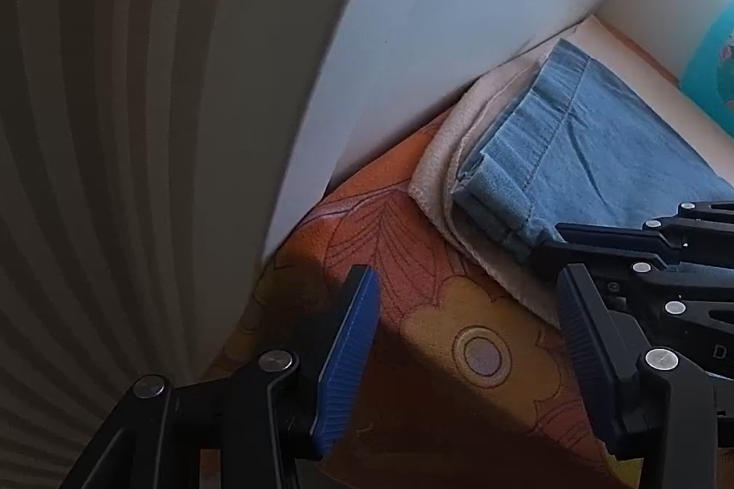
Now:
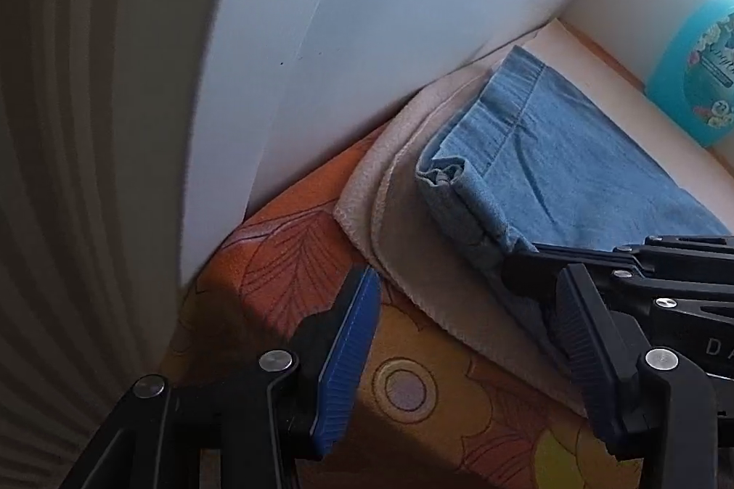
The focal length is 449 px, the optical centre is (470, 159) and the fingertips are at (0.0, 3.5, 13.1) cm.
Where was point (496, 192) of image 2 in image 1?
[548, 176]
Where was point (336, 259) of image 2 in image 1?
[413, 234]
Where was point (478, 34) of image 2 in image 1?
[525, 30]
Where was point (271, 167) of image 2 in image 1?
[352, 146]
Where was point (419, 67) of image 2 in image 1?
[473, 62]
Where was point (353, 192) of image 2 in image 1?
[426, 172]
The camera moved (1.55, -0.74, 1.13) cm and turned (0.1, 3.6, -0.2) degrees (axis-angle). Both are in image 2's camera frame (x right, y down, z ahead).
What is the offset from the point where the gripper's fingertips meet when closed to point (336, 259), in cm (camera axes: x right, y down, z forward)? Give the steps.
In image 1: (413, 234)
Lens distortion: too large to triangulate
Estimated depth ≈ 14.8 cm
Right of the camera ≈ -4.6 cm
Down from the camera ≈ 3.5 cm
From the fingertips = (right, down, depth) - fingertips = (-4.6, 3.5, 14.8) - (0.0, 3.5, 13.1) = (-4.6, 0.0, 1.7) cm
Is that point where the fingertips would close? no
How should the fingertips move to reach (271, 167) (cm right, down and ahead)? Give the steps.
In image 1: (352, 146)
Lens distortion: too large to triangulate
Estimated depth ≈ 14.2 cm
Right of the camera ≈ -6.7 cm
Down from the camera ≈ 0.3 cm
From the fingertips = (right, down, depth) - fingertips = (-6.7, 0.3, 14.2) - (0.0, 3.5, 13.1) = (-6.7, -3.2, 1.1) cm
Is that point where the fingertips would close? no
